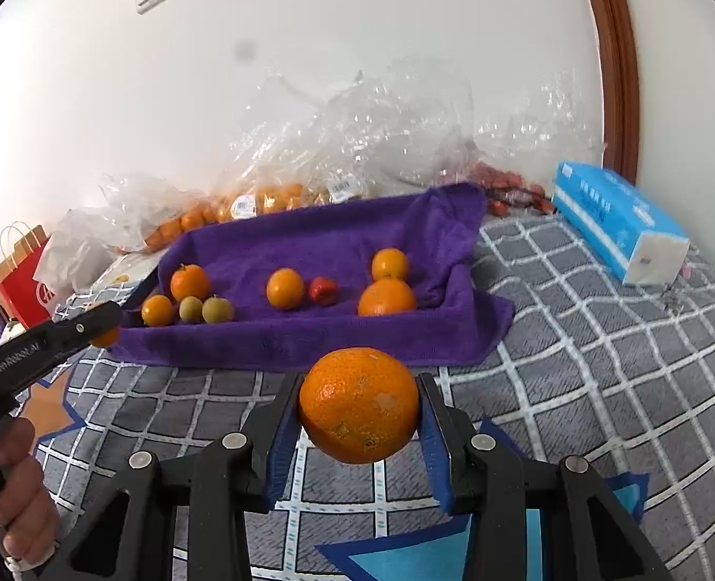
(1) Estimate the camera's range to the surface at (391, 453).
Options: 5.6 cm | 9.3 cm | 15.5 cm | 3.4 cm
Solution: 9.3 cm
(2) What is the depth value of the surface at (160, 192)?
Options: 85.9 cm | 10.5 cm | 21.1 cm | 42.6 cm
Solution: 42.6 cm
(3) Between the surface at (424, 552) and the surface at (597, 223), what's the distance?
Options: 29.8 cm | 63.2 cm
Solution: 29.8 cm
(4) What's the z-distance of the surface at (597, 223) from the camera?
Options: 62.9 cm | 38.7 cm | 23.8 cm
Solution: 23.8 cm
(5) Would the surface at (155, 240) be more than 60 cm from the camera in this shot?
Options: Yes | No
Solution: No
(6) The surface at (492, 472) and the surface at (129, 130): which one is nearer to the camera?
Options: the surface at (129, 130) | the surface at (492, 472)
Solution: the surface at (492, 472)
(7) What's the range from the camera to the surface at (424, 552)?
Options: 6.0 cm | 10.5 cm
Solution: 10.5 cm
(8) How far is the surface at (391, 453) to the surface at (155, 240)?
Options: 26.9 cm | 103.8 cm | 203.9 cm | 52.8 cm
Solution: 52.8 cm
